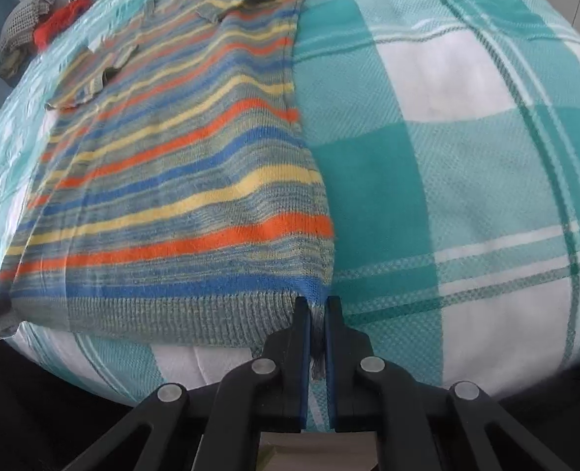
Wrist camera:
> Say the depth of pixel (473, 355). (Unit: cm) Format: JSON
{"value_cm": 10.7}
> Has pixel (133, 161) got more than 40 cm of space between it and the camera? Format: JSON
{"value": false}
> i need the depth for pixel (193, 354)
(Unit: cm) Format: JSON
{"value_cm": 15.0}
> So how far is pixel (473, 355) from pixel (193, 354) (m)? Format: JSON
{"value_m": 0.139}
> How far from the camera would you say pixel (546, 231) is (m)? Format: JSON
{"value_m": 0.105}
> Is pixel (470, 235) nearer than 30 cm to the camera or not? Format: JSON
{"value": true}
